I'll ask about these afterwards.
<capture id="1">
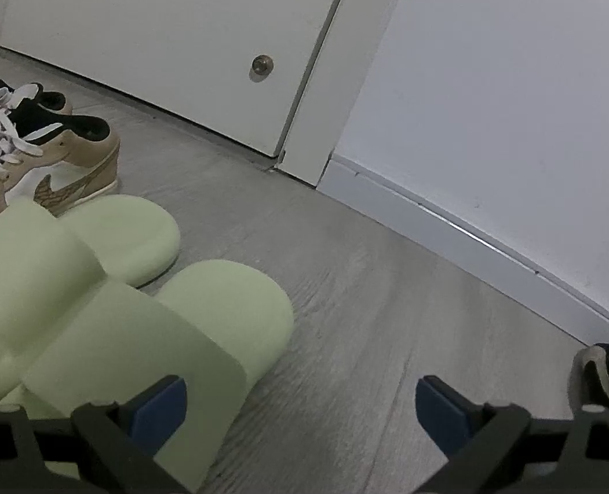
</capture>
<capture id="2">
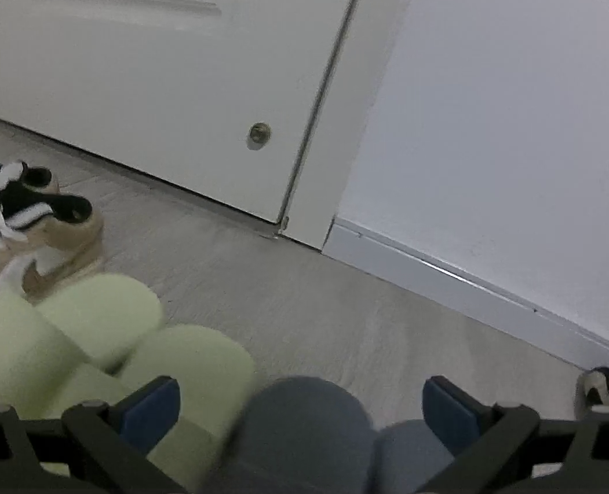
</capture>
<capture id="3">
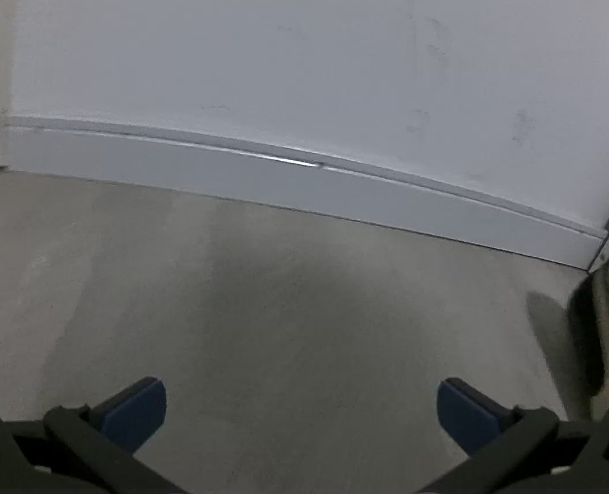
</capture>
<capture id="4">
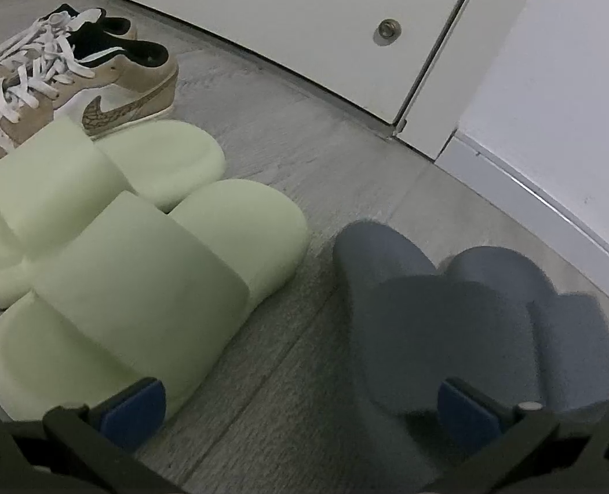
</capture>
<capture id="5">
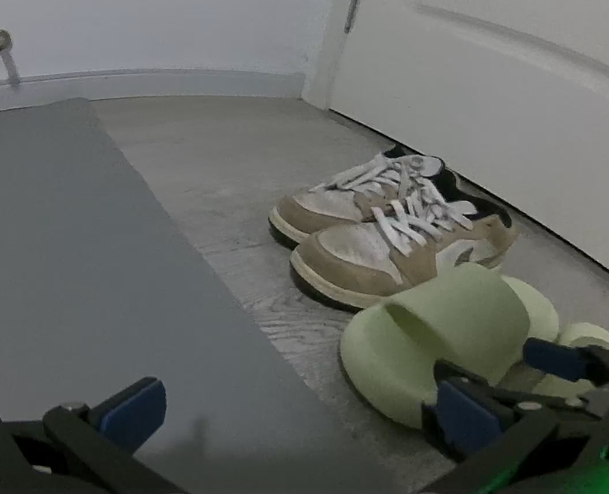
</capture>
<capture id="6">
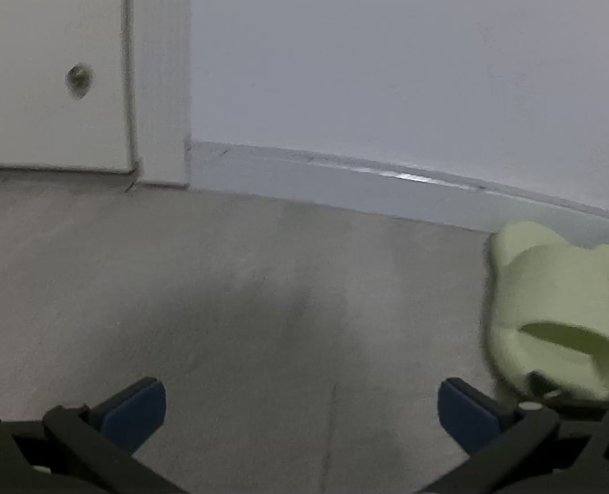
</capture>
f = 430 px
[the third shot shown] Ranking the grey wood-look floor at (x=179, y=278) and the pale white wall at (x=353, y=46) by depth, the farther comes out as the pale white wall.
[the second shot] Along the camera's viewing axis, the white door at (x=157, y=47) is 58.6 cm out.
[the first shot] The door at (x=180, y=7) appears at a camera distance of 56.5 cm.
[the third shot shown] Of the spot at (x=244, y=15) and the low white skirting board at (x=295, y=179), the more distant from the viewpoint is the low white skirting board at (x=295, y=179).
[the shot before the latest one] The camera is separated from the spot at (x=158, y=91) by 80.2 cm.
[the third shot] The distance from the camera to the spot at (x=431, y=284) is 32.6 cm.
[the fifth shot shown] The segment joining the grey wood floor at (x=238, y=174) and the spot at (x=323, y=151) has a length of 21.1 cm.
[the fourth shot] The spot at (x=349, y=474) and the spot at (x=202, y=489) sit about 8.5 cm from each other.
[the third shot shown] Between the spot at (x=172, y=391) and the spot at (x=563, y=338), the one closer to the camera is the spot at (x=172, y=391).
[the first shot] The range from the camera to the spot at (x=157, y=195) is 44.4 cm.
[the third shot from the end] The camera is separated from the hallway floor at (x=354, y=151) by 50.0 cm.
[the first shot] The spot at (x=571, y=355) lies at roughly 48.6 cm from the camera.
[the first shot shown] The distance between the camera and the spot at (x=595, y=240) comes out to 49.2 cm.
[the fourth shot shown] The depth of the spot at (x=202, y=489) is 19.0 cm.
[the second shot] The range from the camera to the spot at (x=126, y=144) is 65.3 cm.
